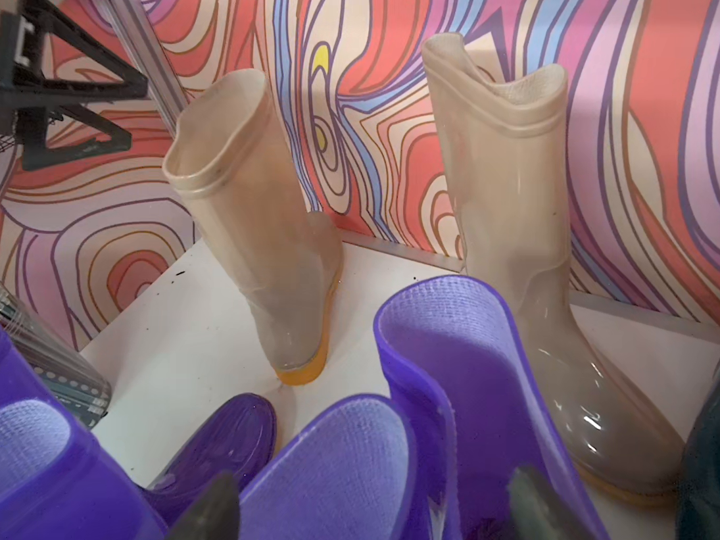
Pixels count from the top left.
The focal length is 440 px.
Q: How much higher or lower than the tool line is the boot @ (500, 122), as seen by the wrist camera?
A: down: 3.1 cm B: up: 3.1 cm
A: B
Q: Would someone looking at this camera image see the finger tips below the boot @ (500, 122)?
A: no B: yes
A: B
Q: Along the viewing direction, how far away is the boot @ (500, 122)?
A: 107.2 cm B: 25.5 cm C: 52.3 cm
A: B
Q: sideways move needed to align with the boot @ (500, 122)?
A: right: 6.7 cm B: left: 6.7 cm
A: A
